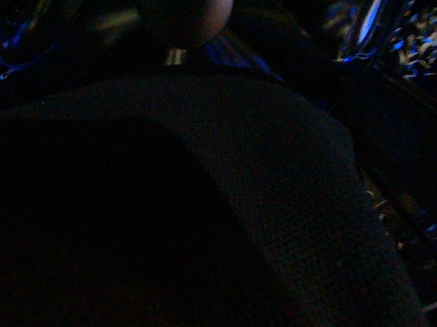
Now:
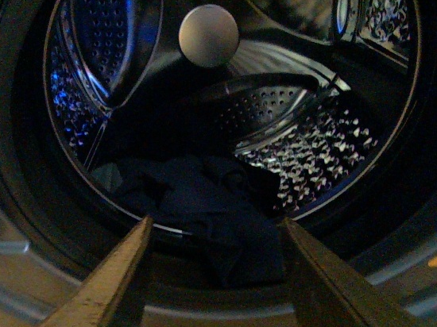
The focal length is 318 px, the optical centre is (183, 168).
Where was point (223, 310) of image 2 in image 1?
out of view
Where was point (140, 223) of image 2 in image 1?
on the gripper
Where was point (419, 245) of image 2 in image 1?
out of view
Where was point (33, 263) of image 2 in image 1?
out of view
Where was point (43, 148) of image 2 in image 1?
out of view
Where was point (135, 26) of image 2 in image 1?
out of view
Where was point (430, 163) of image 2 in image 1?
out of view
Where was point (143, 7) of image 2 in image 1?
out of view
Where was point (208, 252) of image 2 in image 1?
out of view
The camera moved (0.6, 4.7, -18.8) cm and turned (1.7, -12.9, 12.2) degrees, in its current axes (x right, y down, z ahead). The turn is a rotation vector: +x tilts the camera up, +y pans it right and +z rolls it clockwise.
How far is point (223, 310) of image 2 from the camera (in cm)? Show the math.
Match in image 1: out of view, so can't triangulate
Estimated depth: about 32.1 cm
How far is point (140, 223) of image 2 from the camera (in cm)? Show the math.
Match in image 1: it moves with the camera, so can't triangulate
Estimated depth: about 9.2 cm
